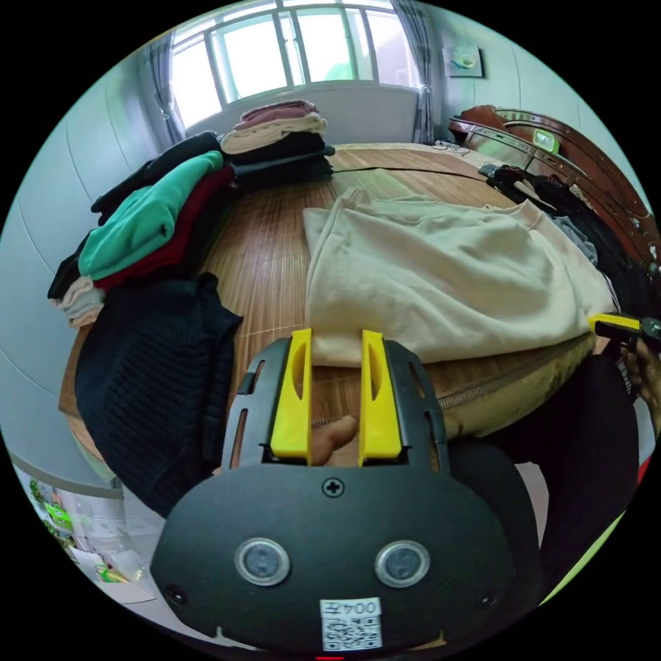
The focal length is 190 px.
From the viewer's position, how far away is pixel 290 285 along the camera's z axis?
61.2 cm

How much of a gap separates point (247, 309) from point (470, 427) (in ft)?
2.396

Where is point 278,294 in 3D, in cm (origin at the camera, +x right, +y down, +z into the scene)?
(-18.3, -13.9, 59.9)

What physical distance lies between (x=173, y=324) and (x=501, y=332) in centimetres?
91.9

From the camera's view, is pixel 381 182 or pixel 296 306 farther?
pixel 381 182

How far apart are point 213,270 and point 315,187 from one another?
3.059 feet

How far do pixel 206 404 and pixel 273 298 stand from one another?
0.369m

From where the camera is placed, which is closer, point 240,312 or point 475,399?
point 475,399

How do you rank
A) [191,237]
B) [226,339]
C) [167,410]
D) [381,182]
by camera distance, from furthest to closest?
[381,182]
[191,237]
[226,339]
[167,410]

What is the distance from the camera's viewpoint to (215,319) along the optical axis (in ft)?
1.690

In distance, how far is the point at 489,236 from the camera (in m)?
0.472

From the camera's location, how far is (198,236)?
2.566ft

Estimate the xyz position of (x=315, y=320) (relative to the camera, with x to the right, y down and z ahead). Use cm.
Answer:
(-4.7, -4.1, 46.5)

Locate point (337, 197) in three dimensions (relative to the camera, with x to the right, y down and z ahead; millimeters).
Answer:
(16, -834, 974)

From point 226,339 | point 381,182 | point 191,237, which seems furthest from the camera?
point 381,182

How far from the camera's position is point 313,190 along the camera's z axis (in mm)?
1088

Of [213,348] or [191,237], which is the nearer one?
[213,348]

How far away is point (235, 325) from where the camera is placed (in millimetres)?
539

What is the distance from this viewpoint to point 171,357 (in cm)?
42.4

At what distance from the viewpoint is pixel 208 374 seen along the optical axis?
42.6 centimetres

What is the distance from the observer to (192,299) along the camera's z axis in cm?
50.8

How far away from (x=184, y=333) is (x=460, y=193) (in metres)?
1.770

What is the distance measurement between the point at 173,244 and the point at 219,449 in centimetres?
86.1
